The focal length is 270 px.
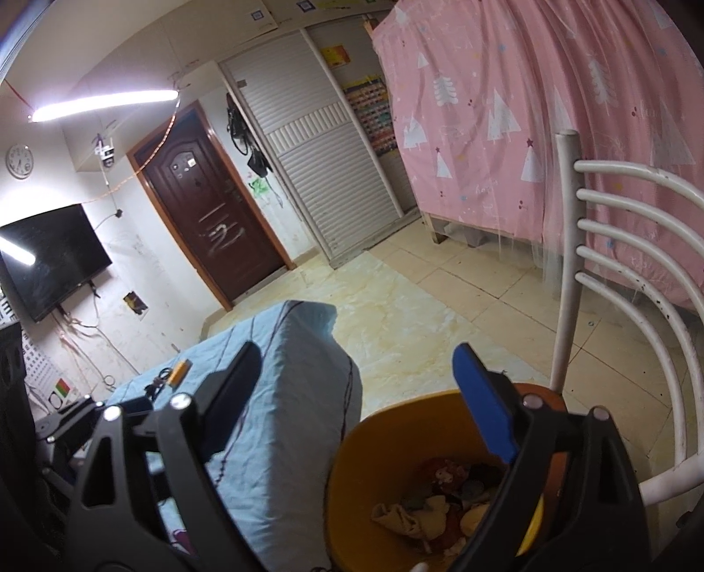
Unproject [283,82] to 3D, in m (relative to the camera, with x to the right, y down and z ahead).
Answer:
(-0.561, -1.488, 1.625)

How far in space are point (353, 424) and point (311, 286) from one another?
190.6 cm

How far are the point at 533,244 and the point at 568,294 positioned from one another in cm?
86.8

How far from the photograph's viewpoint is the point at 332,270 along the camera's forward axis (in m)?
2.286

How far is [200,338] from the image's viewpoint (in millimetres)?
2289

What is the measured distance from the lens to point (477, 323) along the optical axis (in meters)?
1.126

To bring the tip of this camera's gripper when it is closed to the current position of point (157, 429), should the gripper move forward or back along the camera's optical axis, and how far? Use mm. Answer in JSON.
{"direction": "back", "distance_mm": 77}

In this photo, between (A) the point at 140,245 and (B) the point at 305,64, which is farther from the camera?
(A) the point at 140,245

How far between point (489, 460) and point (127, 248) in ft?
8.807

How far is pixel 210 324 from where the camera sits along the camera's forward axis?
2.592m

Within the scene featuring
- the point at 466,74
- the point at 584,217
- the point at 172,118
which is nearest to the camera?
the point at 584,217

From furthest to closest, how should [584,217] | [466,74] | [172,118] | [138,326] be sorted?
1. [172,118]
2. [138,326]
3. [466,74]
4. [584,217]

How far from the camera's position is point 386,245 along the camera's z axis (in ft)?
7.171

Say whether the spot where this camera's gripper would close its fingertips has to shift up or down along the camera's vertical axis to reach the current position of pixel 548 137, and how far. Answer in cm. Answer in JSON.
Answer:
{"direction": "up", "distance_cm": 54.3}

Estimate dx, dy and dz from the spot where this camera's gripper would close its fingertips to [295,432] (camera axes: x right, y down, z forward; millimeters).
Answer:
(-60, 112, 95)

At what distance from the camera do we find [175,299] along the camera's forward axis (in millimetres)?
2225

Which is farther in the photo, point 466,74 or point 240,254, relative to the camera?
point 240,254

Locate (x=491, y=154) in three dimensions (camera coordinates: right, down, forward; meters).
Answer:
(0.598, -0.545, 1.010)

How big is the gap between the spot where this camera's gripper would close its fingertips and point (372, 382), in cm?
109.6

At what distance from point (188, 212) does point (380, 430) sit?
9.042 ft

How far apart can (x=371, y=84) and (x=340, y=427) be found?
94.87 inches

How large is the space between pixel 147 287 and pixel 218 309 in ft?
3.001

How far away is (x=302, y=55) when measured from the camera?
1.582 meters

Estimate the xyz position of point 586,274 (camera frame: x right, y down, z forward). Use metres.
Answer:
(0.302, -0.004, 0.260)

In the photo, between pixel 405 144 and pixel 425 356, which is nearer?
pixel 425 356

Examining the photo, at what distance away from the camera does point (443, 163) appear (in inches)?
51.53

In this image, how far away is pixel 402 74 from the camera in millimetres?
1213
